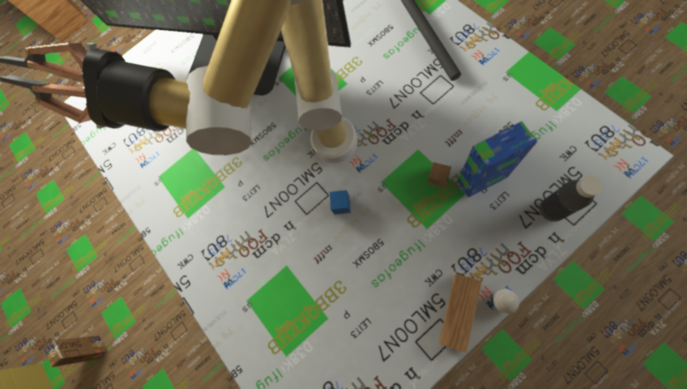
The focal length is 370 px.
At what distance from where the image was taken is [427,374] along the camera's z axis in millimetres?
623

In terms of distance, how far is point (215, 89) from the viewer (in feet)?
1.285

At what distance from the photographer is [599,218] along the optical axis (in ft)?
2.143

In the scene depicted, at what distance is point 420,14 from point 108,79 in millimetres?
643

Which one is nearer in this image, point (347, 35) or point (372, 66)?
point (347, 35)

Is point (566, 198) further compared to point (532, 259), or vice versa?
point (532, 259)

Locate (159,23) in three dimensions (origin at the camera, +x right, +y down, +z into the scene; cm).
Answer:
(-39.9, -36.9, 79.3)

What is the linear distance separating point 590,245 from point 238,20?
1356mm

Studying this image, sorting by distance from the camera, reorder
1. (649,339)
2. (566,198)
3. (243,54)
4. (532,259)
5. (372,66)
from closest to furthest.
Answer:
(243,54) < (566,198) < (532,259) < (372,66) < (649,339)

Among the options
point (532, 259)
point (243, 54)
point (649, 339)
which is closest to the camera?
point (243, 54)

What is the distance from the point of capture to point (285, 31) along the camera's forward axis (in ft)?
1.418

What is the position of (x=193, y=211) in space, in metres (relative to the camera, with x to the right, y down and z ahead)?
(-0.319, 0.037, 0.776)

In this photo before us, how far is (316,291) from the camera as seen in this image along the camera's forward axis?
691 millimetres

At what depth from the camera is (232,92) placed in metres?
0.394

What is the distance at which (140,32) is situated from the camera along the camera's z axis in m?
1.853

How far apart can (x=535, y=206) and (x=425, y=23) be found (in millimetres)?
445

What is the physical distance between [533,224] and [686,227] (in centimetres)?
98.7

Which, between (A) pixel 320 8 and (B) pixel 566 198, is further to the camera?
(B) pixel 566 198

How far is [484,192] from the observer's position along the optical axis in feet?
2.287

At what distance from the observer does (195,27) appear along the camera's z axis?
775 mm

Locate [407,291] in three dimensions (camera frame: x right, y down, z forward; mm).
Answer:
(116, 176, 667)

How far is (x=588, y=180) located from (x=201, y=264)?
697 mm

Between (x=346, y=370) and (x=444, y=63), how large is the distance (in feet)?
2.065
